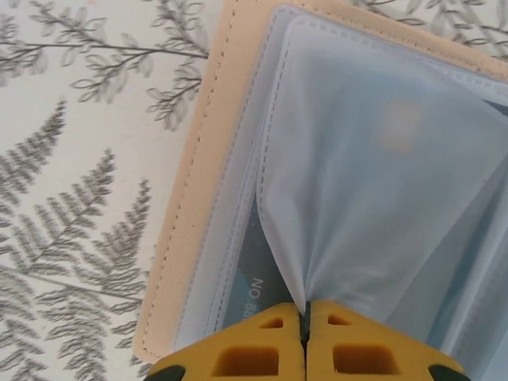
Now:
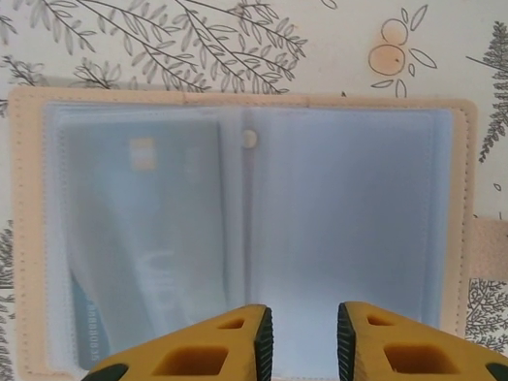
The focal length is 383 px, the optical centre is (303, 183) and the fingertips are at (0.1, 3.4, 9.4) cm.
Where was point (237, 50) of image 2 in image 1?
[491, 25]
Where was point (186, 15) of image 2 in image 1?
out of view
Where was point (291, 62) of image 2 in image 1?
out of view
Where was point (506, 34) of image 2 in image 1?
out of view
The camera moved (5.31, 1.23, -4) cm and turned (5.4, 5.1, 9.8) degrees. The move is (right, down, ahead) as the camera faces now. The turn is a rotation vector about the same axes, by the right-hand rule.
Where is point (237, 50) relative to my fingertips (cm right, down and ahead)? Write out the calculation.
Same point in image 1: (491, 25)
Lens distortion: small
Corrected for the turn = (491, 25) rotated by (-5.4, -5.1, -9.8) degrees = (421, 46)
Disparity in x = 421 - 237 = 184 px
Pixels from centre = 421 - 303 = 118 px
Depth = (focal length × move right - pixels from centre × move ahead) / disparity = (383 × 5.31 - 118 × (-4)) / 184 = (2033.73 - (-472)) / 184 = 2505.73 / 184 = 13.6 cm
Right of the camera = (x - centre x) × depth / focal length = (237 - 303) × 13.6 / 383 = -2.3 cm
Down from the camera = (y - centre y) × depth / focal length = (50 - 183) × 13.6 / 383 = -4.7 cm
Offset = (right, down, depth) - fingertips = (-2.3, -4.7, 13.6) - (0.1, 3.4, 9.4) = (-2.4, -8.1, 4.2) cm
Would the fingertips close on that exact spot? no
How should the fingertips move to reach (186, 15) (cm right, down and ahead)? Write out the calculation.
Same point in image 1: out of view, so can't triangulate
Estimated depth ≈ 13.4 cm
Right of the camera = (x - centre x) × depth / focal length = (186 - 303) × 13.4 / 383 = -4.1 cm
Down from the camera = (y - centre y) × depth / focal length = (15 - 183) × 13.4 / 383 = -5.9 cm
Offset = (right, down, depth) - fingertips = (-4.1, -5.9, 13.4) - (0.1, 3.4, 9.4) = (-4.2, -9.3, 4.0) cm
Would the fingertips close on that exact spot? no
